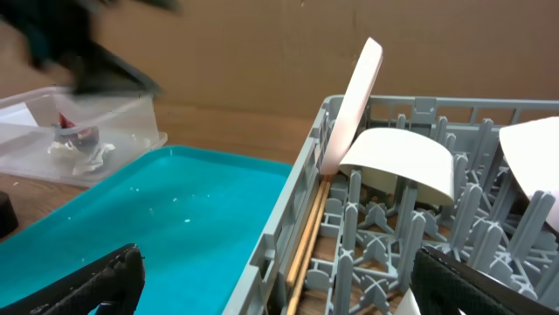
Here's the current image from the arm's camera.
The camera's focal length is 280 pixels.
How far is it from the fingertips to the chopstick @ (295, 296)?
about 16.3 cm
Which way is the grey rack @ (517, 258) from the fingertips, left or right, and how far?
right by 22.7 cm
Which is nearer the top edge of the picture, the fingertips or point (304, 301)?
the fingertips
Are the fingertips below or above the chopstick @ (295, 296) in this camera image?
above
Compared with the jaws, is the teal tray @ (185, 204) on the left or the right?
left
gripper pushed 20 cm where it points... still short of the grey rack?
no
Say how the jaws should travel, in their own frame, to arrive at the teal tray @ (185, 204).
left by 13.1 cm, down by 15.6 cm, forward by 26.3 cm
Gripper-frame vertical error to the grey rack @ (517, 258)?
down by 12.8 cm
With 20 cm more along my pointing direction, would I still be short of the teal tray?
yes
